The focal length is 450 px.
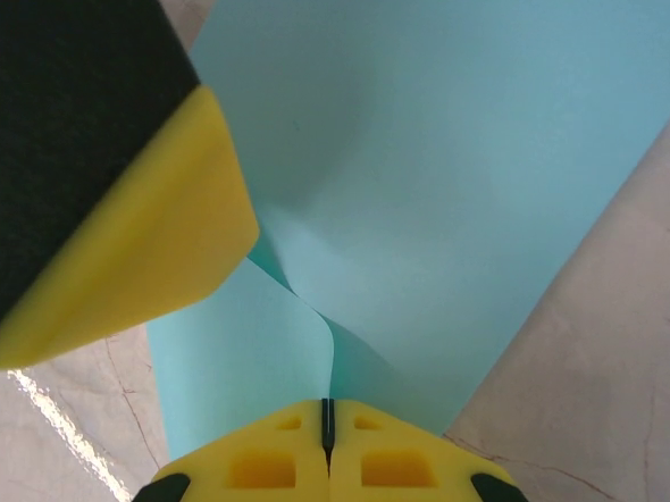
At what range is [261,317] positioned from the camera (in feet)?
0.328

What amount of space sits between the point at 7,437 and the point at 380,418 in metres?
0.110

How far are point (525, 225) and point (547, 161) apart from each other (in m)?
0.012

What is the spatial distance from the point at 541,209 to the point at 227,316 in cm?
7.0

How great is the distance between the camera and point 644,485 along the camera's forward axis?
0.079m

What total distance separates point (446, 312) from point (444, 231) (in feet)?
0.053

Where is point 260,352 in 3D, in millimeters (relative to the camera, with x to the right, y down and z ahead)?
(-17, 23, 100)

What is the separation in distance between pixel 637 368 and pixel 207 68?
0.355 feet

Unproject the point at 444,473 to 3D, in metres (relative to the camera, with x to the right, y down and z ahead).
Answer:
(0.015, 0.031, 0.063)

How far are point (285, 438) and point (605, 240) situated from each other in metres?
0.066

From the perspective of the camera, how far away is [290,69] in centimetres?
9.9

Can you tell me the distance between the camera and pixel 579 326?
0.270 feet

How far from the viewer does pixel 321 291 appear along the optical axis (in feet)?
0.315

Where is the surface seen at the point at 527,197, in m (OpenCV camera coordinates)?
(0.036, -0.010, 0.085)

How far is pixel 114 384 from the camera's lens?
11.1 cm

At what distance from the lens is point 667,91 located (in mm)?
79

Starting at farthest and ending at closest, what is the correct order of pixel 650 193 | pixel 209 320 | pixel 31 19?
pixel 209 320 > pixel 650 193 > pixel 31 19

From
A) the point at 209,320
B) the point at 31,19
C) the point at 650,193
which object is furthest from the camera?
the point at 209,320

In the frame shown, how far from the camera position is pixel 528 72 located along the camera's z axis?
85 mm

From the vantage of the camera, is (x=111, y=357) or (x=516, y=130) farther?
(x=111, y=357)

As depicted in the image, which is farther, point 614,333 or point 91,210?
point 614,333

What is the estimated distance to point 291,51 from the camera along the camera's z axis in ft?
0.323
